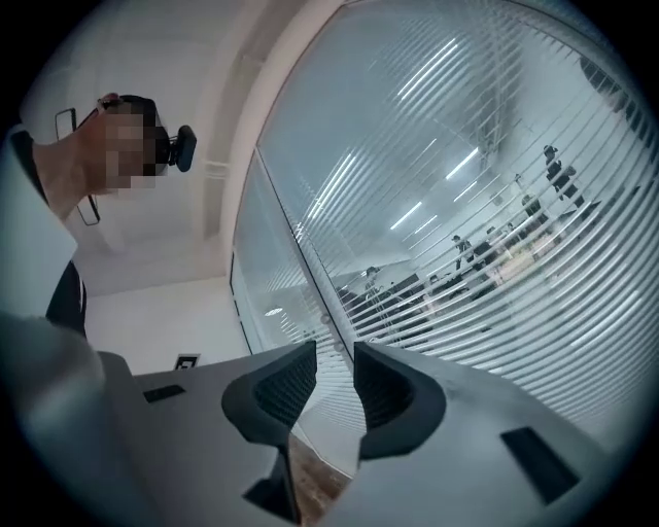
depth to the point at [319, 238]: 0.47 meters
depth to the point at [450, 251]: 0.23 meters
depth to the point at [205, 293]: 1.71 meters
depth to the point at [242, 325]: 1.72 meters
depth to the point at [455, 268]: 0.23 meters
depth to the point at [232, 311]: 1.76 meters
